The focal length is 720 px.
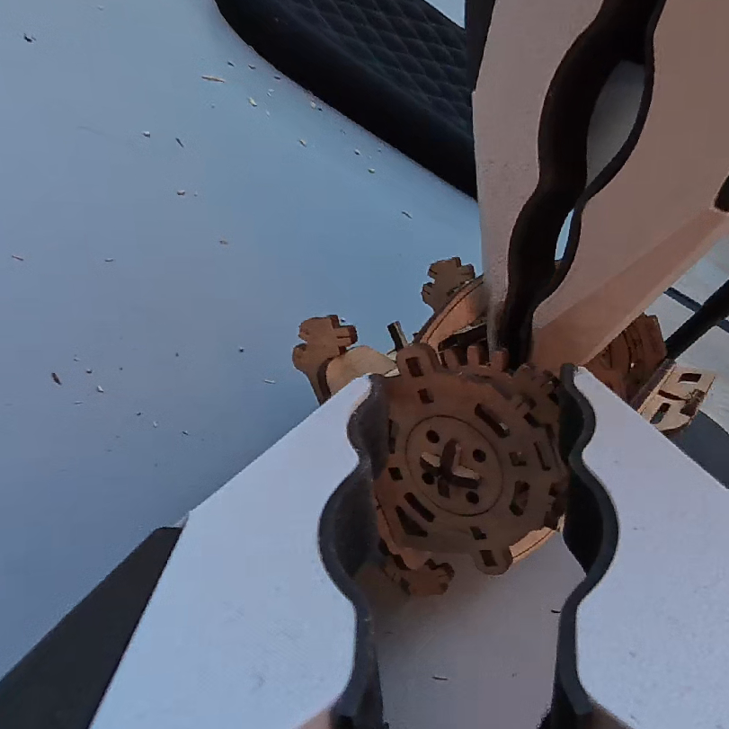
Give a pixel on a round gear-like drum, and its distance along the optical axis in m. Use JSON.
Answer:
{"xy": [471, 475], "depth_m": 0.149}

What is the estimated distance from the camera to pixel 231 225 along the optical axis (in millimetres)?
251

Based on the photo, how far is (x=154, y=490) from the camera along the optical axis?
17.8 centimetres

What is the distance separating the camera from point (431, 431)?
0.152 m

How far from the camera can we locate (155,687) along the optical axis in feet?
0.243

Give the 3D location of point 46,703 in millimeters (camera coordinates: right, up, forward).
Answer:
(-31, -34, 74)

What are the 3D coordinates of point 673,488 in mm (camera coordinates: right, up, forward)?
(43, -18, 92)

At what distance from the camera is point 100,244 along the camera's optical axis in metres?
0.222

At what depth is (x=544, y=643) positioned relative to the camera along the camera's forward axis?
194 millimetres

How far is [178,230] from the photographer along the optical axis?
0.239m

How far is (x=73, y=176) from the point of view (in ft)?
0.769
